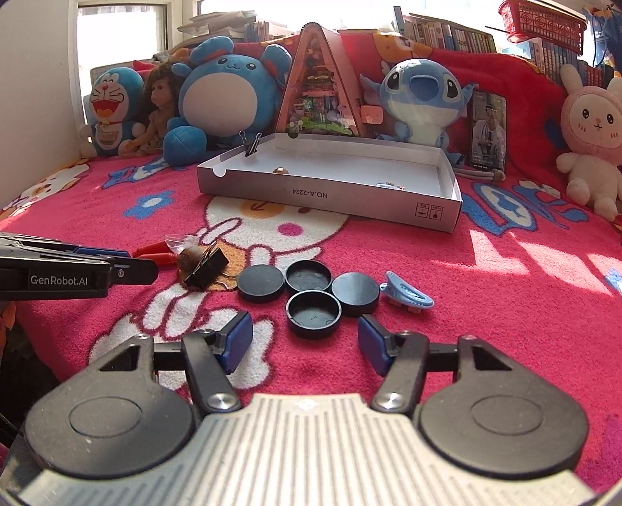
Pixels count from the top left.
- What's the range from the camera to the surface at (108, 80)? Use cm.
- The surface at (108, 80) sits about 49.4 cm away.
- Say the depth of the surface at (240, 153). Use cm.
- It's about 41.8 cm away.
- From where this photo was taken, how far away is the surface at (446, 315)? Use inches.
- Depth: 7.0 in.
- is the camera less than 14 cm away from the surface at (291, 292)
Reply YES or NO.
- NO
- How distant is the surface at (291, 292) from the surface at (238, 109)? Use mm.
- That's roughly 414 mm.
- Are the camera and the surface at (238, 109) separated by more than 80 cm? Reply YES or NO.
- NO
